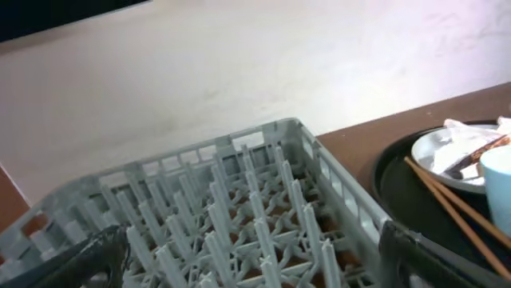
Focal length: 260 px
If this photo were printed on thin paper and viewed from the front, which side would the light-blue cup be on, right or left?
Right
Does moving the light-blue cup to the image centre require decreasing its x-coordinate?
Yes
